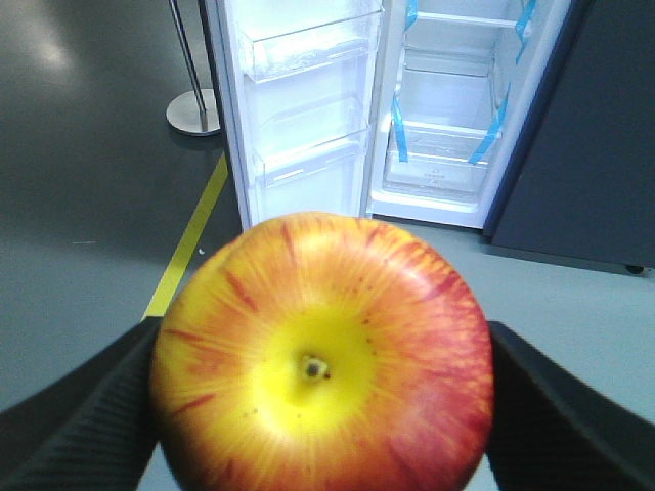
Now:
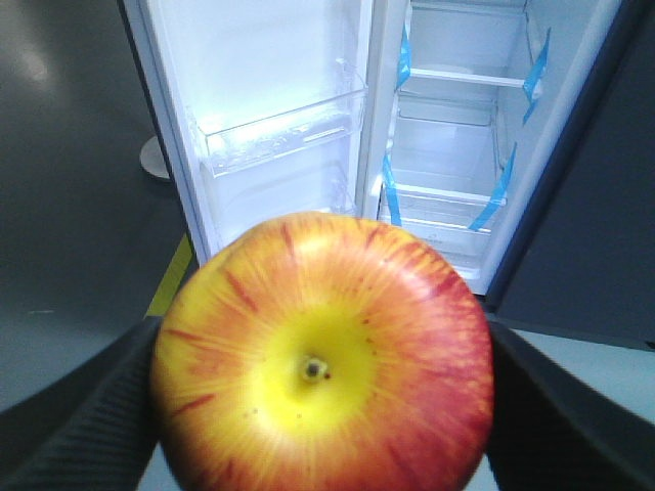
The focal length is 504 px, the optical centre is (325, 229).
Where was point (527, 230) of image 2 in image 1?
[519, 157]
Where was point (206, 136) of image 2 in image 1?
[252, 42]
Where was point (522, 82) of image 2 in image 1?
[514, 23]
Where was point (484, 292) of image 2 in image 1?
[482, 224]
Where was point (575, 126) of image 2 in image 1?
[559, 54]
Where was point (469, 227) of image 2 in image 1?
[468, 160]
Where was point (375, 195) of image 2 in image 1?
[384, 132]
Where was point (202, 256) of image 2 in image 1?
[238, 173]
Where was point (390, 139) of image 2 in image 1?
[398, 83]
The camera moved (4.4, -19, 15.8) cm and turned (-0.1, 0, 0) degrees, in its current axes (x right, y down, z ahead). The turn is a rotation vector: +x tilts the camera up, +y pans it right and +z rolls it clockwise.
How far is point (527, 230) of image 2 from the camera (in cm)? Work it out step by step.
Match in image 1: (519, 157)
Lens distortion: small
Corrected for the turn = (519, 157) rotated by (0.1, 0, 0) degrees = (519, 156)
Disparity in y = 156 - 230 = -74 px
Pixels from centre = 156 - 229 = -73 px
Depth = (focal length * move down - pixels from centre * move ahead) / disparity = (504 * (-19) - (-73) * 15.8) / (-74) = (-9576 - (-1153.4)) / (-74) = -8422.6 / (-74) = 113.8 cm
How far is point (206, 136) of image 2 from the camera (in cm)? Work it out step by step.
Match in image 1: (252, 42)
Lens distortion: small
Corrected for the turn = (252, 42) rotated by (0.1, 0, 0) degrees = (252, 41)
Disparity in y = 41 - 136 = -95 px
Pixels from centre = 41 - 229 = -188 px
Depth = (focal length * move down - pixels from centre * move ahead) / disparity = (504 * (-19) - (-188) * 15.8) / (-95) = (-9576 - (-2970.4)) / (-95) = -6605.6 / (-95) = 69.5 cm
